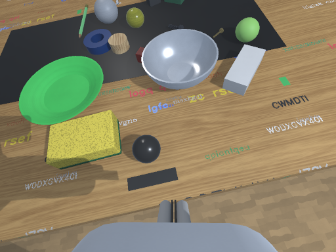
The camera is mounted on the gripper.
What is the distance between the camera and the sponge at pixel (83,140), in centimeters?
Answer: about 28.0 centimeters
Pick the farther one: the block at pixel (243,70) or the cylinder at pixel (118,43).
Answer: the cylinder
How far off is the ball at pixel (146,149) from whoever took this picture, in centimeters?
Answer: about 25.5 centimeters
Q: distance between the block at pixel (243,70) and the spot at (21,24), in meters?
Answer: about 0.627 meters
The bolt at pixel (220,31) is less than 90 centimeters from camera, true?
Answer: yes
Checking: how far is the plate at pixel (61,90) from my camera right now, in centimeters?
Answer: about 38.0 centimeters
